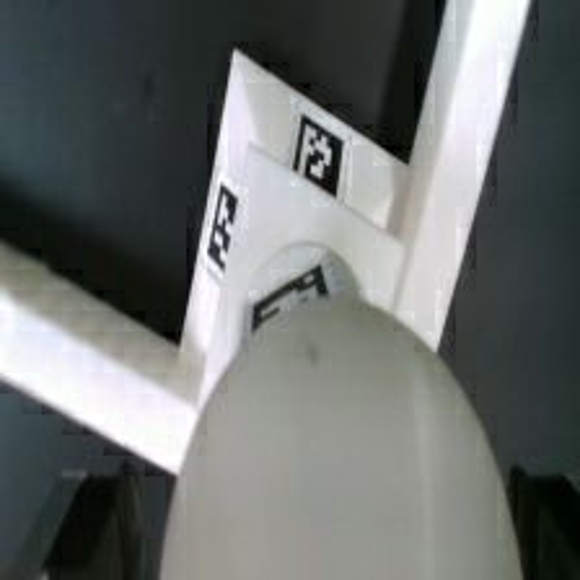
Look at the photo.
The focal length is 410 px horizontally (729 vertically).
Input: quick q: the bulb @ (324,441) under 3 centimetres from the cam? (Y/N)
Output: N
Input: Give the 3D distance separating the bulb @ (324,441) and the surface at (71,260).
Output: 16.4 centimetres
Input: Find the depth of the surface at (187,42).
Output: 18.1 centimetres
